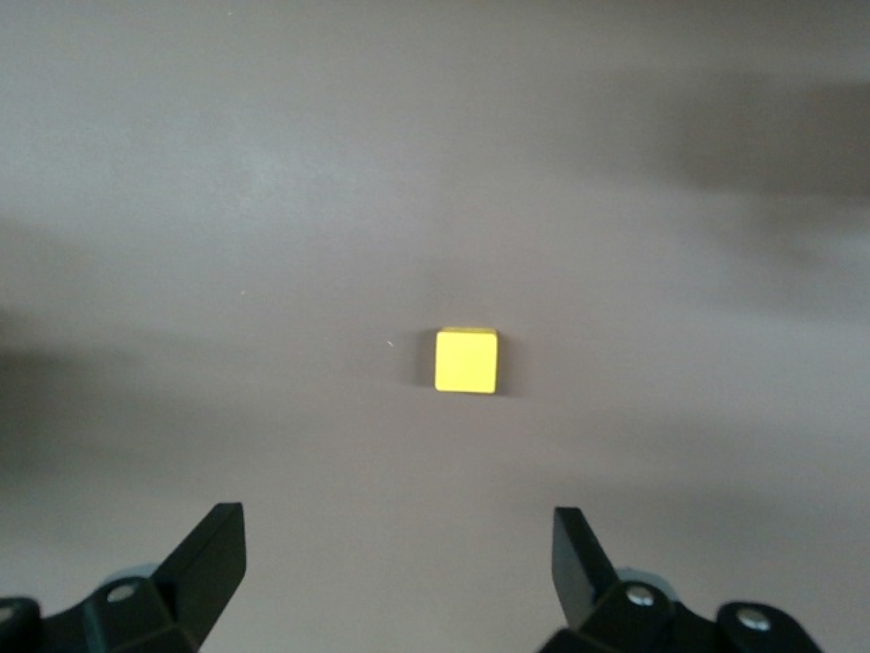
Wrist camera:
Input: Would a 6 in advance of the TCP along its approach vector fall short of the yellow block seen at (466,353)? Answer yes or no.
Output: yes
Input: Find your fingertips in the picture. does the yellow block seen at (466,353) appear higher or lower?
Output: higher
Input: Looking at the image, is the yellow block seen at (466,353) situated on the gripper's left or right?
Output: right
